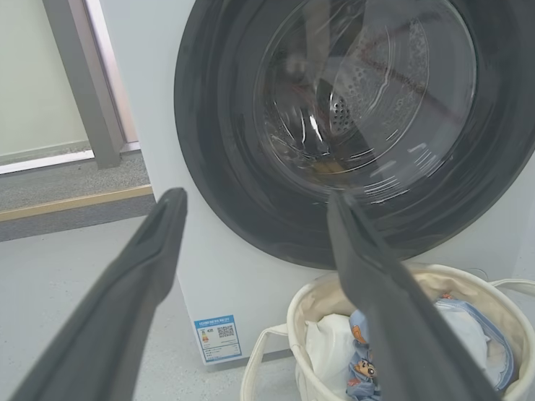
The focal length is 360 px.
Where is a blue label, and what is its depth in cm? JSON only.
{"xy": [219, 339], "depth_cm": 62.0}
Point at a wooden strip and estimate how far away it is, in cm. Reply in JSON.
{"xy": [68, 204], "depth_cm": 123.3}
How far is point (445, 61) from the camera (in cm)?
47.7
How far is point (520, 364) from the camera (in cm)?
42.4
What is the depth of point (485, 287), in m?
0.511
